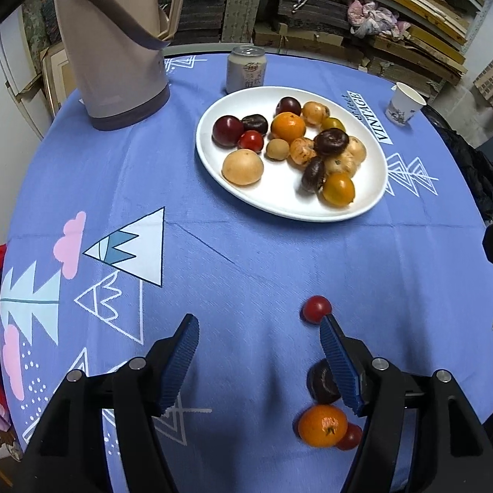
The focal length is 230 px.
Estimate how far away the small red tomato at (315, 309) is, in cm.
21.5
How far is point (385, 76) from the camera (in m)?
0.89
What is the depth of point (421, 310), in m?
0.24
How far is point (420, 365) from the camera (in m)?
0.22
